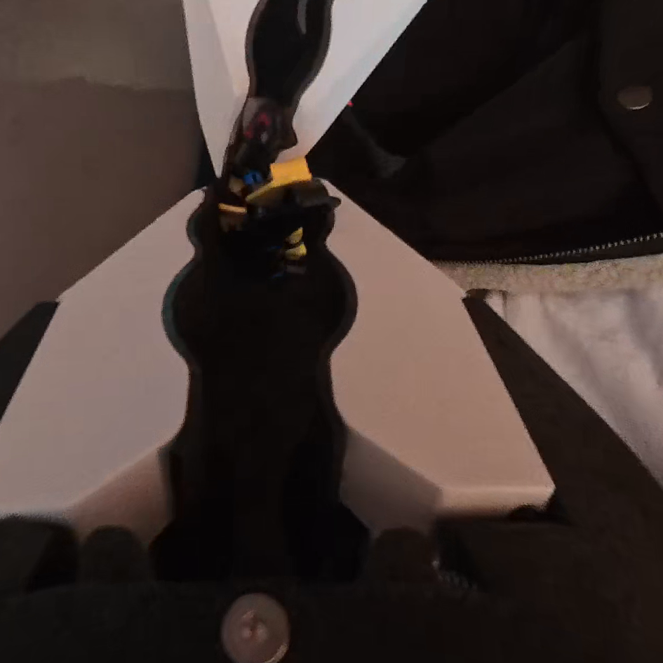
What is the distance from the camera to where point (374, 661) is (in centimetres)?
5.4

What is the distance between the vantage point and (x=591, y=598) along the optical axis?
0.064 metres

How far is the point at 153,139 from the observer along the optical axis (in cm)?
23.7

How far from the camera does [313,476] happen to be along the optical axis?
0.199 meters

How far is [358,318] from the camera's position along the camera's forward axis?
0.092m

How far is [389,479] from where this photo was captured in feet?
0.238

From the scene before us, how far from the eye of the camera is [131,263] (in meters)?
0.097

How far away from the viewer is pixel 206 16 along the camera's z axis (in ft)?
0.385

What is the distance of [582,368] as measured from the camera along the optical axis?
0.994 feet
